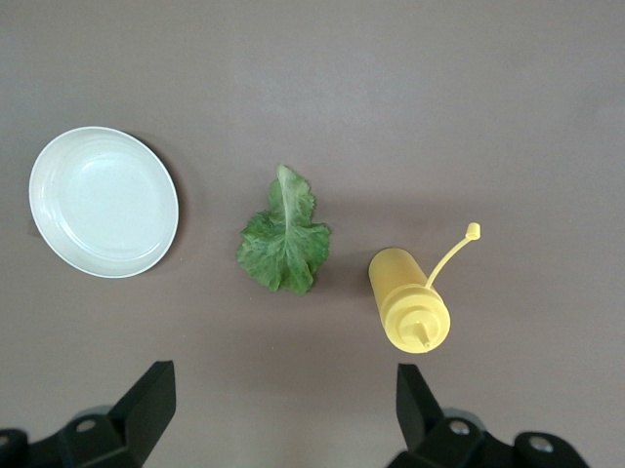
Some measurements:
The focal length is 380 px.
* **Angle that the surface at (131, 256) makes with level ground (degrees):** 22°
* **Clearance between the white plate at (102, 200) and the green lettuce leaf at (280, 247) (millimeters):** 84 mm
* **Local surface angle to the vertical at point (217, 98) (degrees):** 90°
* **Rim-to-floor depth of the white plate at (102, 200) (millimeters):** 17 mm
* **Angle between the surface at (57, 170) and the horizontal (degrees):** 21°
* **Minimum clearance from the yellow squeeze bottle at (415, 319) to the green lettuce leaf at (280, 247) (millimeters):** 57 mm
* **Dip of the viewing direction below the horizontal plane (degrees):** 76°
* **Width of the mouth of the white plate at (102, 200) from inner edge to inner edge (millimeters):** 188 mm
